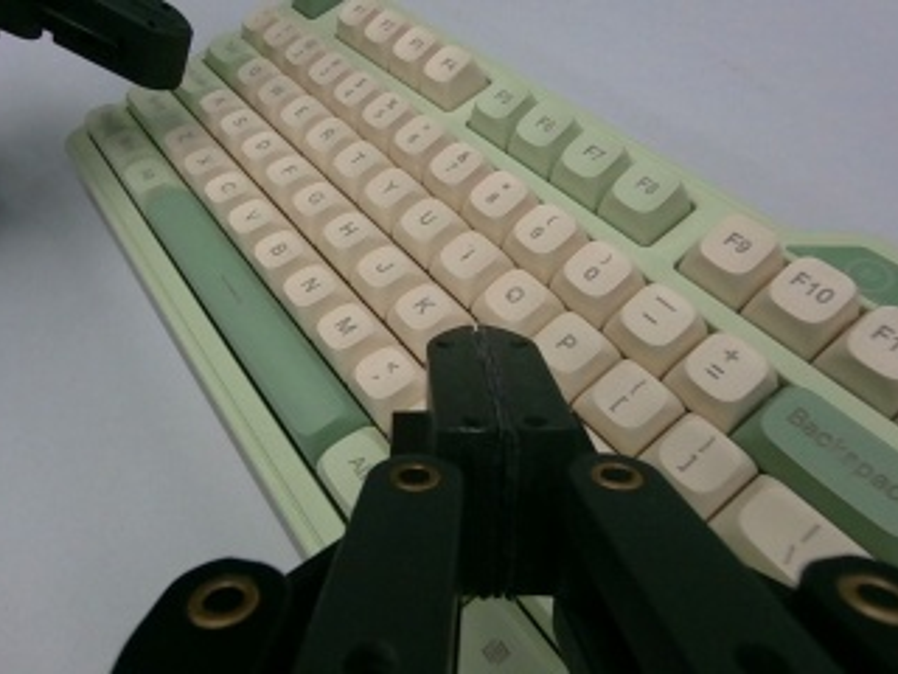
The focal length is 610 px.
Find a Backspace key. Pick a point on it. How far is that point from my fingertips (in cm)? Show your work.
Where the fingertips would meet: at (471, 372), depth: about 11.2 cm
Backspace key: at (860, 470), depth: about 11.4 cm
Ahead = object depth - fingertip depth = 11.4 - 11.2 = 0.2 cm
Right of the fingertips: about 7.4 cm
Down from the fingertips: about 1.9 cm
Straight-line distance = sqrt(ahead^2 + right^2 + down^2) = sqrt(0.2^2 + 7.4^2 + 1.9^2) = 7.6 cm
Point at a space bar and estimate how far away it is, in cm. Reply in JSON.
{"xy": [237, 318], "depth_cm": 17.0}
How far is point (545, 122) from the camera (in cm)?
18.0
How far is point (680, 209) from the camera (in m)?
0.160
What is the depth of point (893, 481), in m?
0.112
